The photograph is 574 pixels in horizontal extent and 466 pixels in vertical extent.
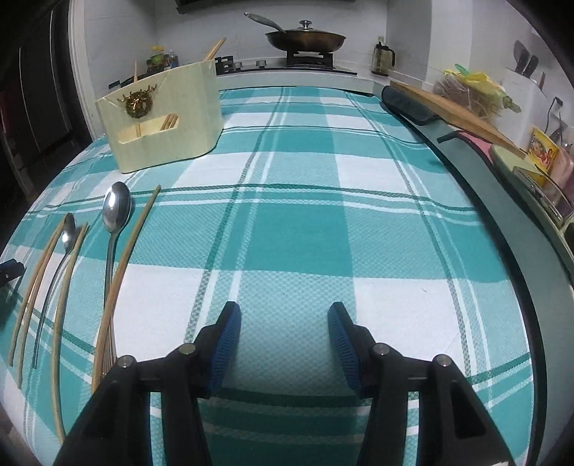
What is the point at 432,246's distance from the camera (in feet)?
0.51

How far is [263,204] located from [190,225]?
6.6 centimetres

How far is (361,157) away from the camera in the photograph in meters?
0.24

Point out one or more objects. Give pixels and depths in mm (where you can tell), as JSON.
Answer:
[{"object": "lidded pan", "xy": [305, 38]}, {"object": "table", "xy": [305, 233], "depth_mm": 166}, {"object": "holder", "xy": [161, 122], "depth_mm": 207}, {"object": "cutting board", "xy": [448, 108]}]

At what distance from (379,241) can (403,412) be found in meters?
0.13

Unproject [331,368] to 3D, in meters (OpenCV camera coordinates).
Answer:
(0.026, 0.065, 0.104)

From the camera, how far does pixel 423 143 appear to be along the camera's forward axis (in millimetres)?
293

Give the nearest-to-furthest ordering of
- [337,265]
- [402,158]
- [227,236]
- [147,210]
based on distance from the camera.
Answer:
[337,265]
[227,236]
[147,210]
[402,158]

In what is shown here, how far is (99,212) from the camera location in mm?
198

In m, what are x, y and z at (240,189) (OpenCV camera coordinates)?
(-0.041, -0.057, 0.204)

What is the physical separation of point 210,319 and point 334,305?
7.3cm

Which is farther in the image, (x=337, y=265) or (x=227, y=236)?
(x=227, y=236)

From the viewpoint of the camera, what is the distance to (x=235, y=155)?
251 mm

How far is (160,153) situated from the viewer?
0.786 ft

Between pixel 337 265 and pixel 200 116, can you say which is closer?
pixel 337 265

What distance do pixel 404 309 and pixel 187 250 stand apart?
0.528 ft

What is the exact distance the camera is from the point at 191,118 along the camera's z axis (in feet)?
0.71

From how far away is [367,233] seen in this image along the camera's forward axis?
16.4 cm
